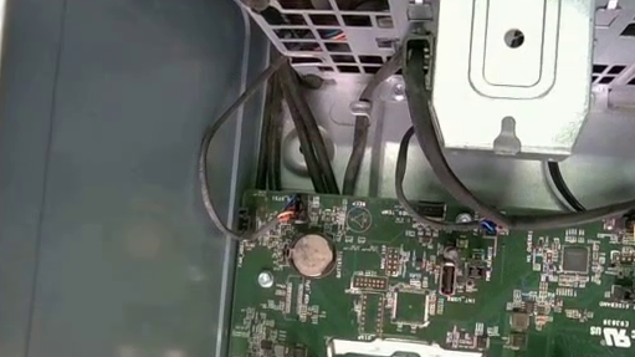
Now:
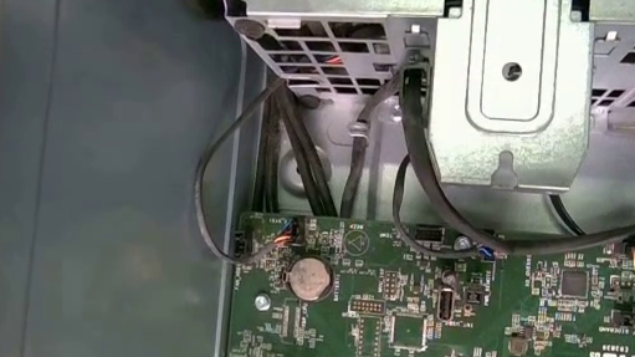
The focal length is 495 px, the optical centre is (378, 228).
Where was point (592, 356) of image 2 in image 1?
[592, 331]
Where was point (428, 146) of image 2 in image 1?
[431, 114]
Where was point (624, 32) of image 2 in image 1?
[625, 1]
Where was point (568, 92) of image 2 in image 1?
[569, 58]
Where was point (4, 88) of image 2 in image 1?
[15, 43]
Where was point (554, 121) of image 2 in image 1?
[556, 86]
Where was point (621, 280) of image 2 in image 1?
[622, 255]
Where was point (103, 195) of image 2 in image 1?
[110, 160]
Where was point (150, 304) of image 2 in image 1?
[156, 273]
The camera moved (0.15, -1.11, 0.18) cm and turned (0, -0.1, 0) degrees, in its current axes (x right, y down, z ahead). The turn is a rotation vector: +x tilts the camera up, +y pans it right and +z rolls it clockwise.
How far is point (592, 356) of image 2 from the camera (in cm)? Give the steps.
Match in image 1: (592, 331)
Lens distortion: small
Corrected for the turn = (592, 331) rotated by (0, 0.1, 0) degrees = (593, 331)
Shift in y = 331 - 356 = -25 px
Pixels from centre = 331 - 228 = 103 px
Depth = (focal length × move down - pixels from centre × move ahead) / shift = (495 × (-1.11) - 103 × 0.18) / (-25) = (-549.45 - 18.54) / (-25) = -567.99 / (-25) = 22.7 cm
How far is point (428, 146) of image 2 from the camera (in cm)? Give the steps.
Match in image 1: (431, 114)
Lens distortion: small
Corrected for the turn = (431, 114) rotated by (0, 0.1, 0) degrees = (432, 114)
Shift in y = 114 - 146 = -32 px
Pixels from centre = 114 - 228 = -114 px
Depth = (focal length × move down - pixels from centre × move ahead) / shift = (495 × (-1.11) - (-114) × 0.18) / (-32) = (-549.45 - (-20.52)) / (-32) = -528.93 / (-32) = 16.5 cm
